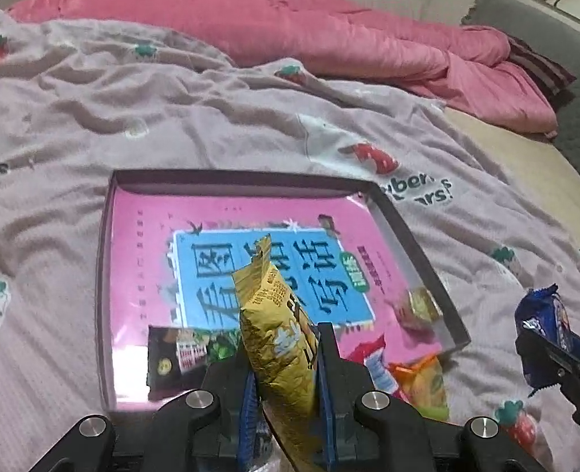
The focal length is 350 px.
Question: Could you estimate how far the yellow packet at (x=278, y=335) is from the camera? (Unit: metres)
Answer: 0.090 m

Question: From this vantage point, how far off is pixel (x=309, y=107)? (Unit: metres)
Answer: 0.527 m

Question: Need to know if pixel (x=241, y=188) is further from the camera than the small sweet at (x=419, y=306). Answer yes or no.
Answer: yes

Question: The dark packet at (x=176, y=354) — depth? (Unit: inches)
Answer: 8.5 in

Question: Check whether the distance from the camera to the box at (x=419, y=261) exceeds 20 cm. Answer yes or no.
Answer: yes

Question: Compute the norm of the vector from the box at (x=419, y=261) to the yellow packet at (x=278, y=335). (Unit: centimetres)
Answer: 30.0 cm

